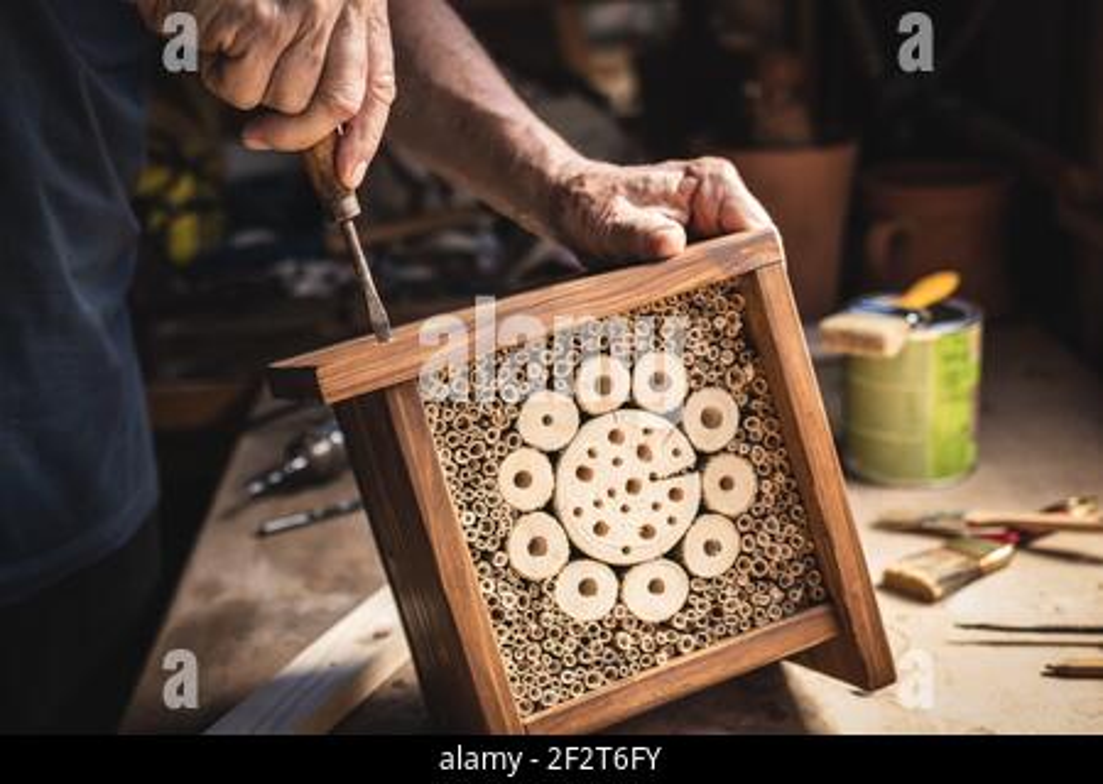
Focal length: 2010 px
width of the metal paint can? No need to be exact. I'd estimate 10 cm.
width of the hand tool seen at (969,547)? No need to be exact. I'd estimate 4 cm.
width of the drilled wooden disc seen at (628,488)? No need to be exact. I'd estimate 8 cm.
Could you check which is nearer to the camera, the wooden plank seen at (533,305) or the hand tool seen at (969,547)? That would be the wooden plank.
